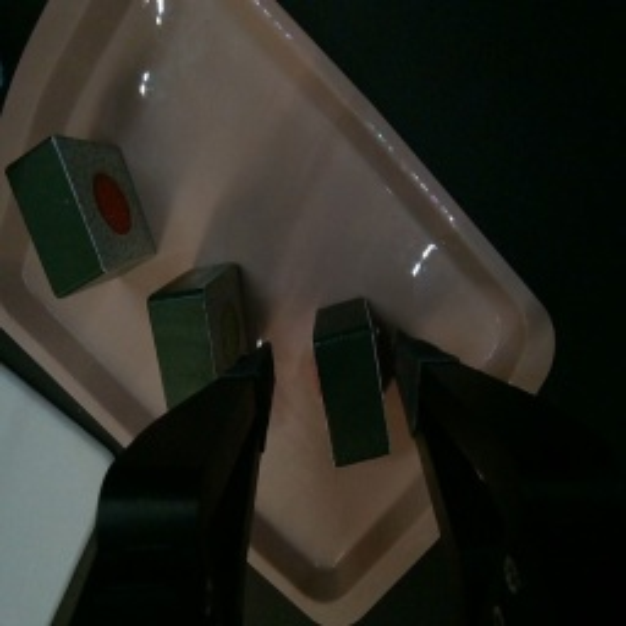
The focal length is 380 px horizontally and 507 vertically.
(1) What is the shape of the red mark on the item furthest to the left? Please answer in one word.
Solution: Oval
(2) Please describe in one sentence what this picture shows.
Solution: In a dimly lit scene, two dark gripper fingers reach over a pale pink tray holding three green and grey blocks.
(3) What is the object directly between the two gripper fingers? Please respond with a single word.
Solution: Block
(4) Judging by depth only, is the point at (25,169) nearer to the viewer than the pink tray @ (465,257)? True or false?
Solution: true
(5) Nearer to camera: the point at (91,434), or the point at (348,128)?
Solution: the point at (348,128)
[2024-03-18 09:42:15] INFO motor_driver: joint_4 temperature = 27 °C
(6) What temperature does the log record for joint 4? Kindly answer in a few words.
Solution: 27 °C
